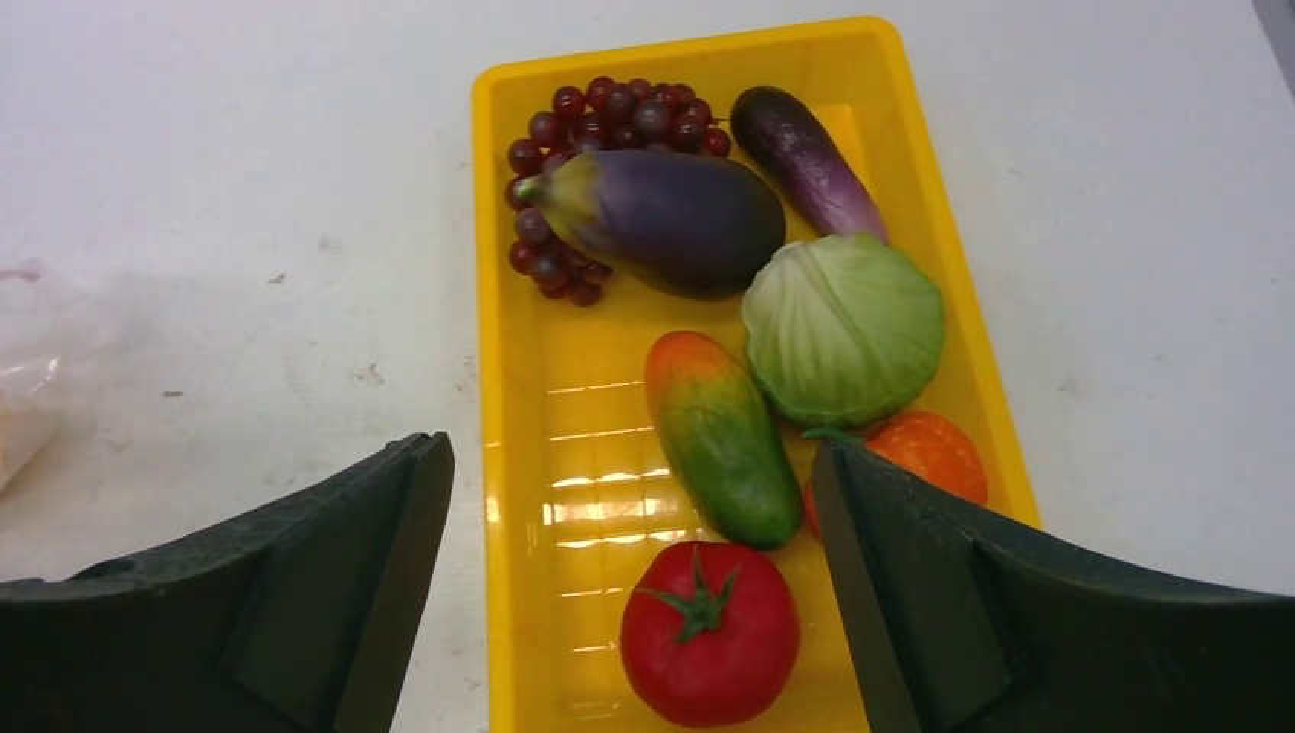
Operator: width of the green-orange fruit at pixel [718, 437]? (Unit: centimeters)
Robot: 5.3 centimeters
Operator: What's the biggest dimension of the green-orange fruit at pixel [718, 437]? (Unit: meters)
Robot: 0.113 meters
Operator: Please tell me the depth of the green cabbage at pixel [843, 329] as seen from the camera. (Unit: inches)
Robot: 11.6 inches
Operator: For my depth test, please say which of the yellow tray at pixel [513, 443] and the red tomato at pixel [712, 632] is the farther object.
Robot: the yellow tray
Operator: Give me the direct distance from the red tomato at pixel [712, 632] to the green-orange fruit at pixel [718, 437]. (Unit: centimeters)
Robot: 8.5 centimeters
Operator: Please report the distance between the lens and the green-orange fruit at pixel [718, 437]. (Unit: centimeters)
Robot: 30.8 centimeters
